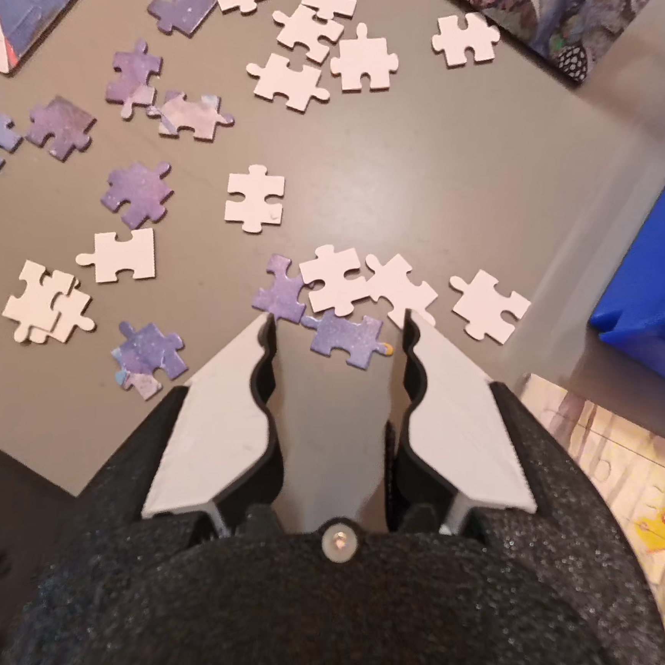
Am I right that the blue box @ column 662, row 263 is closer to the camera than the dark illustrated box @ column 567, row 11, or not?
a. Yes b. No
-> a.
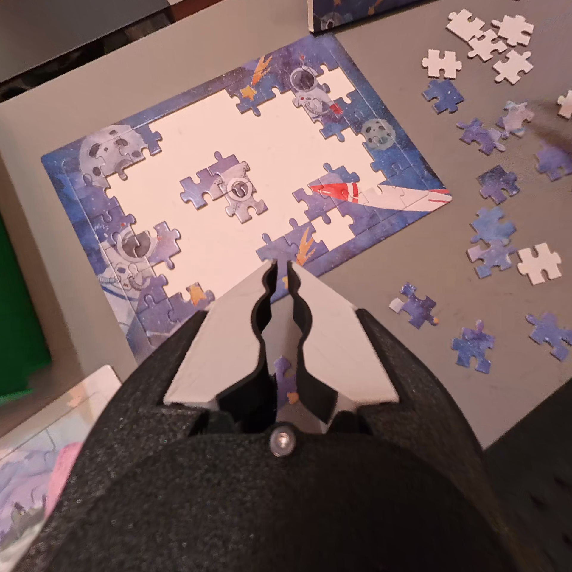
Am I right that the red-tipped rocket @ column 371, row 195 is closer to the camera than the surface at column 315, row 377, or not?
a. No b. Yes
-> a.
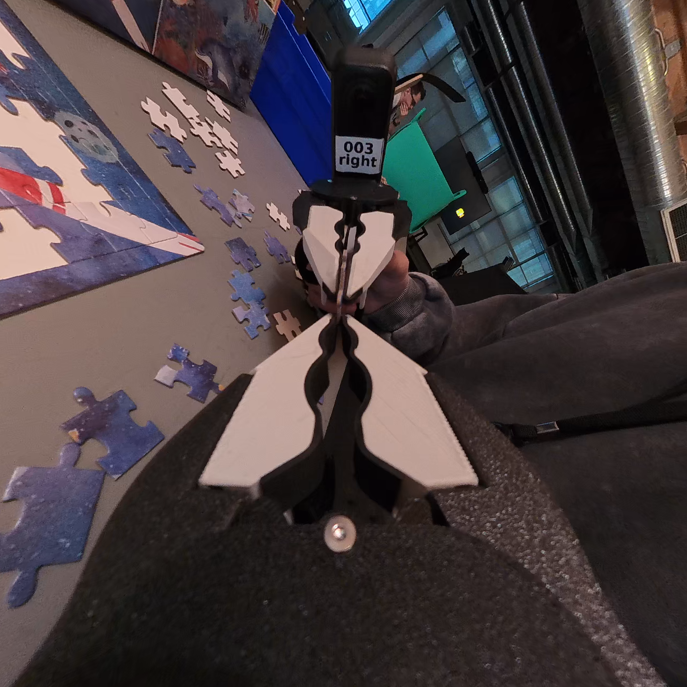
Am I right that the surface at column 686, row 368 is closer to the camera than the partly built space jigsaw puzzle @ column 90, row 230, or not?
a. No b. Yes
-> a.
